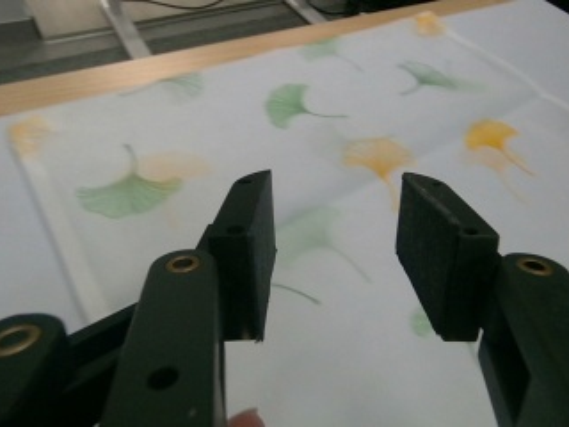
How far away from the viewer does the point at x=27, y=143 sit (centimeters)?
~24.7 cm
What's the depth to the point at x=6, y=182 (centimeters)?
~22.7 cm
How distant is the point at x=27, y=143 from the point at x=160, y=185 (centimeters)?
~8.8 cm
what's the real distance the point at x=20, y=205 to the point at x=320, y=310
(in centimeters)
~17.2 cm
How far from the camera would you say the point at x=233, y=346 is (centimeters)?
~18.1 cm
